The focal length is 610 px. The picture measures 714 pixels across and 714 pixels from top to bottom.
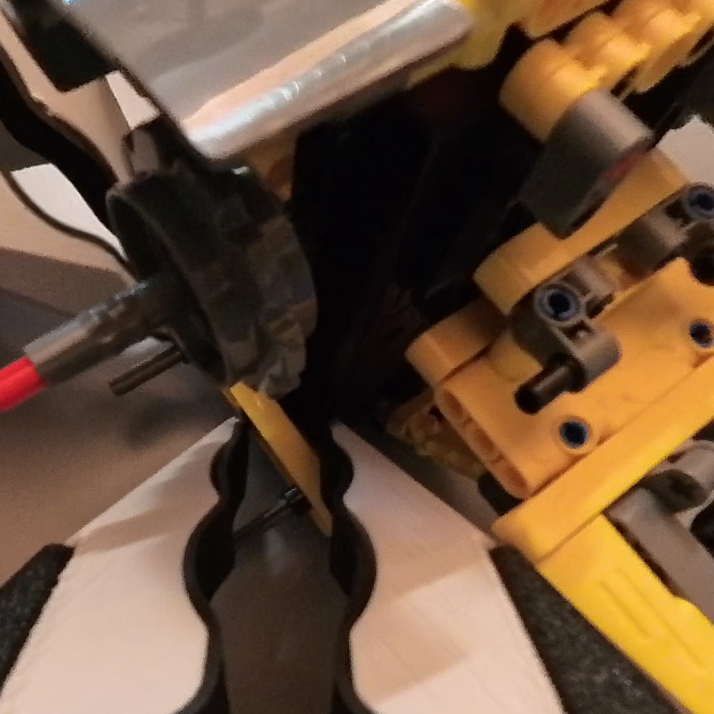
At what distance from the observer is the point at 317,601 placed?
14.8 cm

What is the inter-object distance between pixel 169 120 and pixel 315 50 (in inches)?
0.57

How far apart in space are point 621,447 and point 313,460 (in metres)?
0.065

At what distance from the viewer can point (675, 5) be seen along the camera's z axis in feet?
0.313

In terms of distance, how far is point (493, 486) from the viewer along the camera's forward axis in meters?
0.115

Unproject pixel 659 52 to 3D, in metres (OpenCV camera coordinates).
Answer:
(0.036, -0.035, 0.090)

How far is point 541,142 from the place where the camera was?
8.7 centimetres

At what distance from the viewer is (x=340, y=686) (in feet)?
0.222

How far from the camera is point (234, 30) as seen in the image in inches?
2.42

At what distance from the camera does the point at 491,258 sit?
102 mm

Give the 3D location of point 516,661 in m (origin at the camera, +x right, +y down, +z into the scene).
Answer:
(0.020, 0.038, 0.072)

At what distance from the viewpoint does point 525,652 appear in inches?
2.90

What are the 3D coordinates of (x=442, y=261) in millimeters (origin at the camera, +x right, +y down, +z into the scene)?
(13, -13, 104)

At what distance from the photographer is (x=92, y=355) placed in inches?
3.16
